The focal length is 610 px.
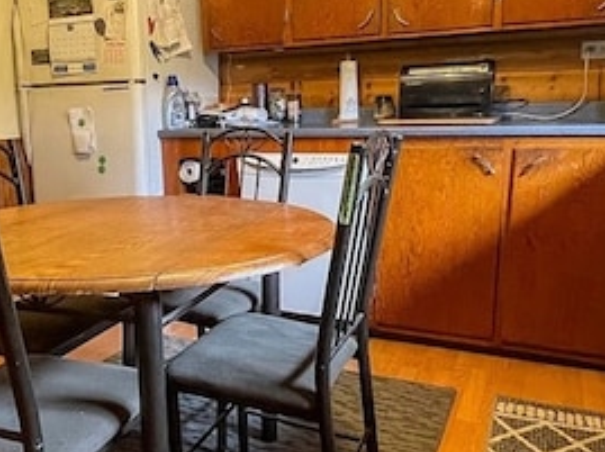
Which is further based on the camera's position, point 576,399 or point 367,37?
point 367,37

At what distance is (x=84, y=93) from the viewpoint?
2.85 meters

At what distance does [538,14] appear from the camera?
265cm

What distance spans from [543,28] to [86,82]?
2.04m

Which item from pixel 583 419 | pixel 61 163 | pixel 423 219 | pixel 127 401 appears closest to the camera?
pixel 127 401

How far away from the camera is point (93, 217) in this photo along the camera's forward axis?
1.58 m

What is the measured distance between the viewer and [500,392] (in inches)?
89.0

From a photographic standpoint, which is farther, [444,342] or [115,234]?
[444,342]

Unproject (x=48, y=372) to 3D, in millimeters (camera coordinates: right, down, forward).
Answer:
(-557, 319, 1258)

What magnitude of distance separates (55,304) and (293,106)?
1.83 metres

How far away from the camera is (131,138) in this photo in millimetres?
2780

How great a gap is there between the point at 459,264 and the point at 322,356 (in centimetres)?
138

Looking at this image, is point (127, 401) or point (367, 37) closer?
point (127, 401)

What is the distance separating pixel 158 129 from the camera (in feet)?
9.49

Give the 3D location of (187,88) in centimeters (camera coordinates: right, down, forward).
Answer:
(-61, -71, 311)

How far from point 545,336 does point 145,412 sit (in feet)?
6.02

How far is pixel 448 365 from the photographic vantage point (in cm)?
249

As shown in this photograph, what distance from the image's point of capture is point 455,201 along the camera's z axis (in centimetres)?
247

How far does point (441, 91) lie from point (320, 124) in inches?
26.6

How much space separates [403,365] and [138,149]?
59.7 inches

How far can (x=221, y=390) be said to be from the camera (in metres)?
1.30

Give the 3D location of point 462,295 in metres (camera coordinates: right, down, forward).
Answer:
(0.62, 0.28, 2.54)

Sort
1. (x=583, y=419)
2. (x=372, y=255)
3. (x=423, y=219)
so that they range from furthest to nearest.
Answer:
(x=423, y=219) > (x=583, y=419) > (x=372, y=255)
